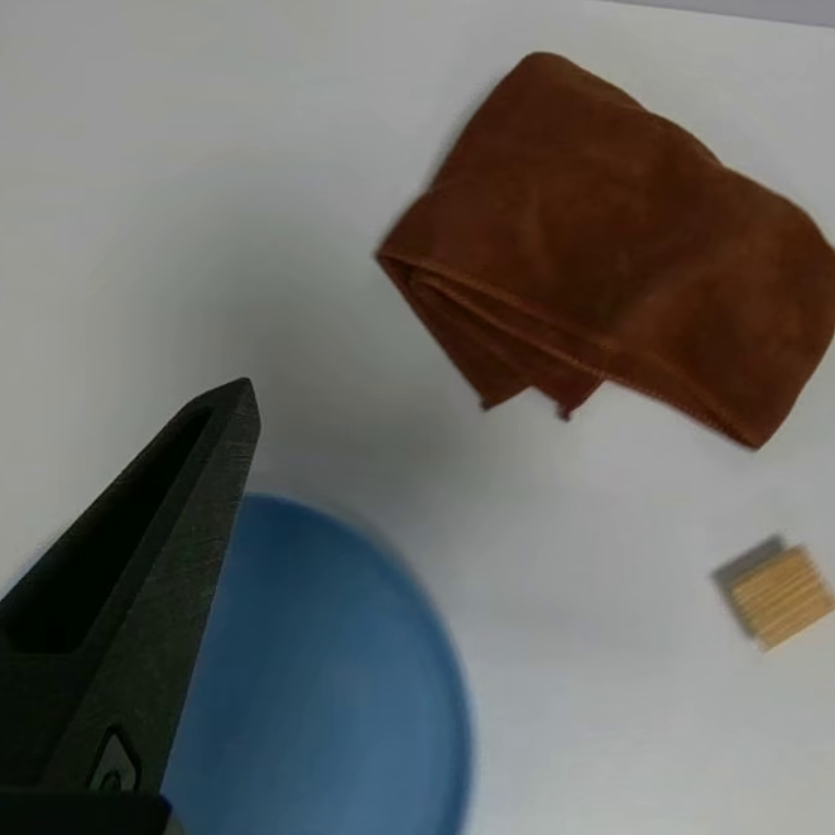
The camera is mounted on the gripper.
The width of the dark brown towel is 20 centimetres.
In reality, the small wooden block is 4 centimetres wide.
